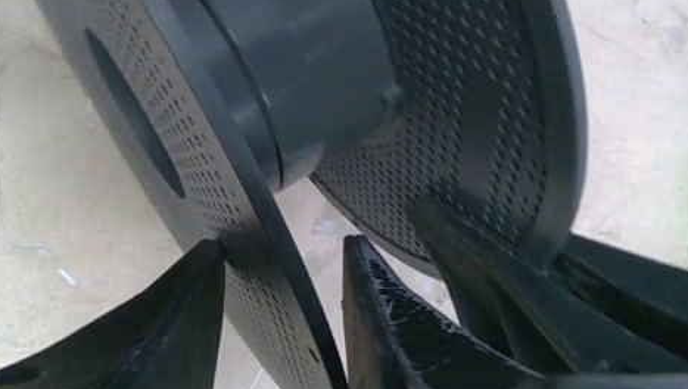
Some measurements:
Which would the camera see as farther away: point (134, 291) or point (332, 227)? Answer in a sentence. Point (332, 227) is farther.
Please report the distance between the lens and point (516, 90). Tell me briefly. Around 13.4 centimeters.
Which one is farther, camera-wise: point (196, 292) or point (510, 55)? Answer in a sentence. Point (510, 55) is farther.
